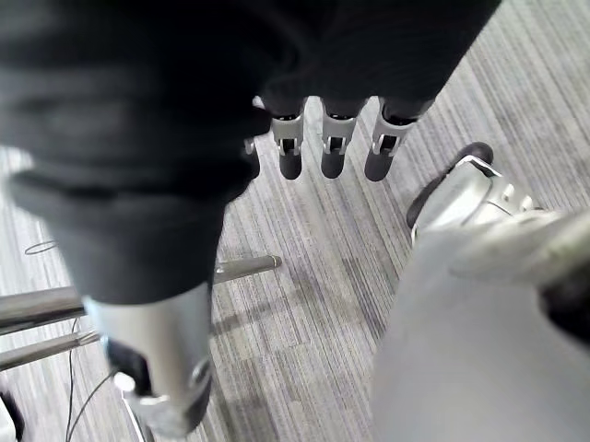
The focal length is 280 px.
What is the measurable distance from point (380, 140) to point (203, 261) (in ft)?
0.398

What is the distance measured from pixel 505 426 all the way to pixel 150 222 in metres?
0.113

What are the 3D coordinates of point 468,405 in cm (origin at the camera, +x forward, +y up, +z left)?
(9.4, -5.9, -6.2)

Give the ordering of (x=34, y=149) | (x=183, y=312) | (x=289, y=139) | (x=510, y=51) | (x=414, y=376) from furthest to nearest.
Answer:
(x=510, y=51) > (x=289, y=139) > (x=414, y=376) > (x=183, y=312) > (x=34, y=149)

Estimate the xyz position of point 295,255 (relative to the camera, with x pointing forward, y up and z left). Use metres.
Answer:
(0.638, -0.055, -0.021)

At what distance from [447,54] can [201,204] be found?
0.073 metres

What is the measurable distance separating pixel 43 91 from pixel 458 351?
0.143 meters

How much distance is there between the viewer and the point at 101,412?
0.900 meters

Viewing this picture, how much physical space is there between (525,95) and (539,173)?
132mm

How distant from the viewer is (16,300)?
0.253 metres

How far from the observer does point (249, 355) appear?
697 millimetres

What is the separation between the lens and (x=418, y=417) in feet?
0.357

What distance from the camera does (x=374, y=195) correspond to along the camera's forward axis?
22.07 inches

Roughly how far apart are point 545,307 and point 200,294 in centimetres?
12.0

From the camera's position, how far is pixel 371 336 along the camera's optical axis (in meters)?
0.584

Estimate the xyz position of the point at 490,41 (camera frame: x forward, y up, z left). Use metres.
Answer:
(0.470, 0.326, -0.350)

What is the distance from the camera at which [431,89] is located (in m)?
0.088

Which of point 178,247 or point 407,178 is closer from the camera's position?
point 178,247

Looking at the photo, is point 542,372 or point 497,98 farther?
point 497,98

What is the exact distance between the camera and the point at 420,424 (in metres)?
0.106

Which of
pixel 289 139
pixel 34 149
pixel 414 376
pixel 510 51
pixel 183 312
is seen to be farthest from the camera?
pixel 510 51

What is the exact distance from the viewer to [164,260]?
62 millimetres
